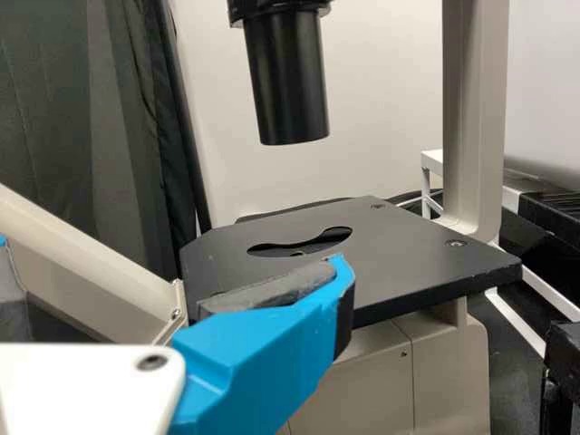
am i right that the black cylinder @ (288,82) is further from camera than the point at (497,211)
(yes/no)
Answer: no
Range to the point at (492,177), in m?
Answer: 0.289
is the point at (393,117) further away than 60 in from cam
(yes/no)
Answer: no
